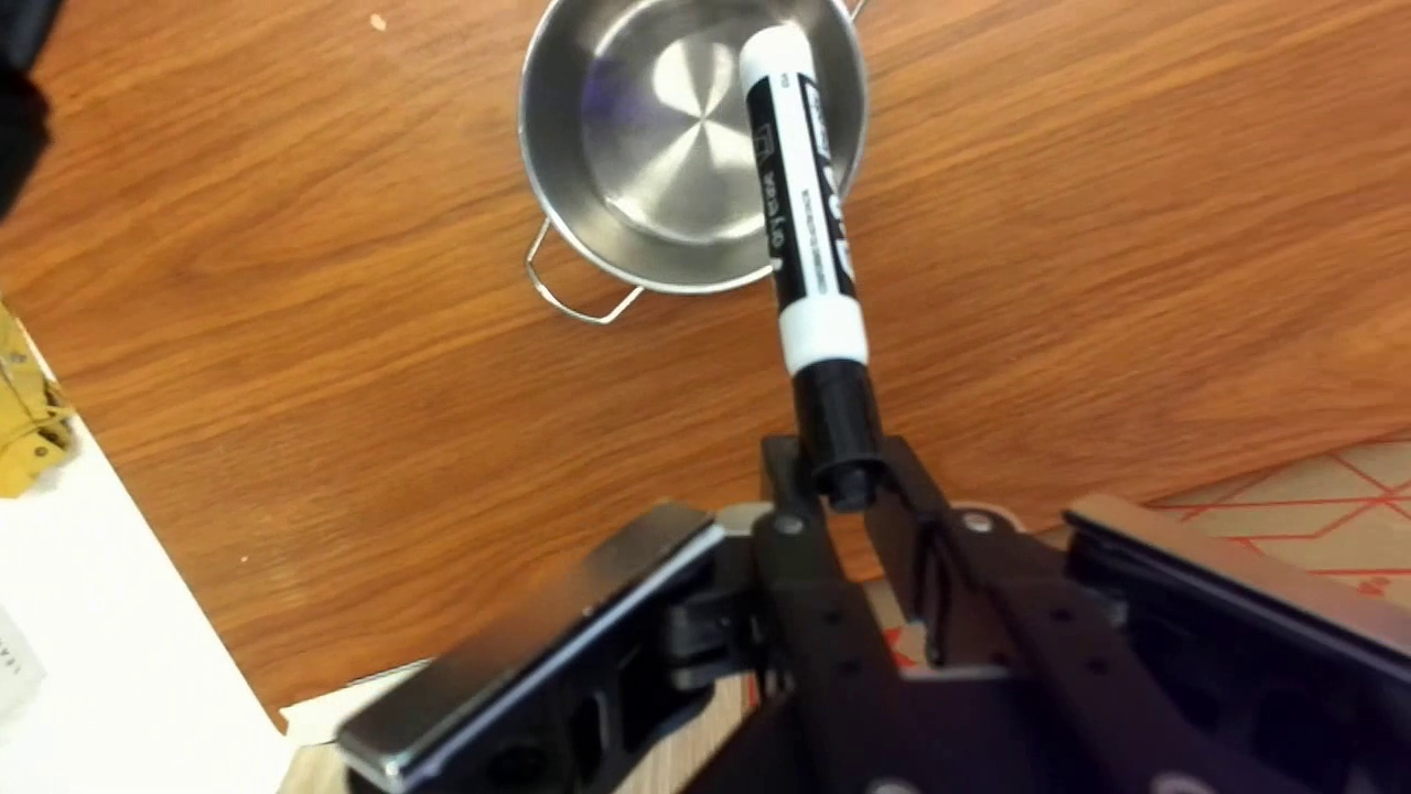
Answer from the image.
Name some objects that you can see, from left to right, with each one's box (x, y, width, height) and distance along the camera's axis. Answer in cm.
white paper: [0, 420, 293, 374]; 130.5 cm
stainless steel pot: [518, 0, 350, 324]; 28.9 cm
cardboard with red lines: [869, 430, 542, 239]; 28.8 cm

